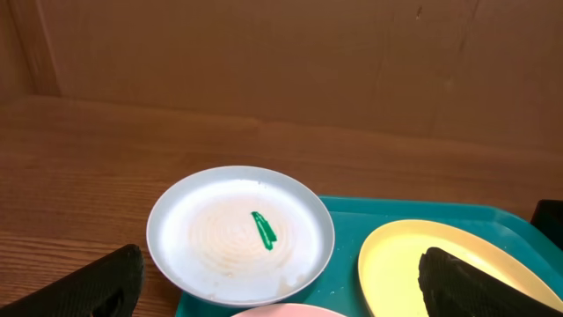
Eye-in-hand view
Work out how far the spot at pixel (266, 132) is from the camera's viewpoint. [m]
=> 0.557
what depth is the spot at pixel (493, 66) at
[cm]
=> 54.9
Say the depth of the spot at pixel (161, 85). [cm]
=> 58.9
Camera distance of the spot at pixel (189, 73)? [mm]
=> 575
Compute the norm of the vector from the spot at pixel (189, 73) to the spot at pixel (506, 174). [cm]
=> 62.1
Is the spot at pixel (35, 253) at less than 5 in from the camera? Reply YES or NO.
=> NO
